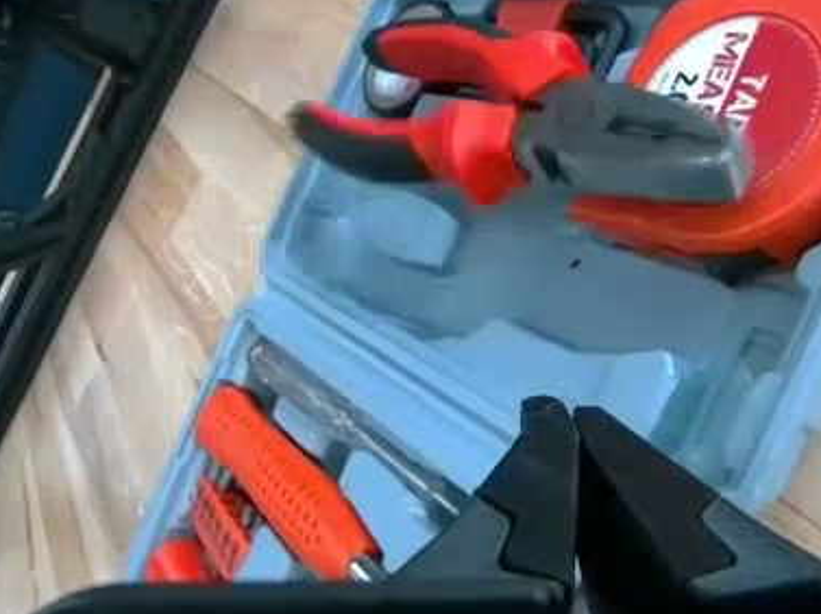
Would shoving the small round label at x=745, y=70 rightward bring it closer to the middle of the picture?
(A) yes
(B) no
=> B
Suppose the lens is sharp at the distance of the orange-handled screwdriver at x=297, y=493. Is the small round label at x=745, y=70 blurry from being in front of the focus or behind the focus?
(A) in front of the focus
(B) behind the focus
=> A
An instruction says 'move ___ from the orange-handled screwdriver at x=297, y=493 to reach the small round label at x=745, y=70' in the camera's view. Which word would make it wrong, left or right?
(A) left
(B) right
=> A
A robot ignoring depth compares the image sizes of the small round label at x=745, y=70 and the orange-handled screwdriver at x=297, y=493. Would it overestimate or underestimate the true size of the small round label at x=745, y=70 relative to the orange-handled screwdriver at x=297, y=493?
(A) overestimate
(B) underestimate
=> A
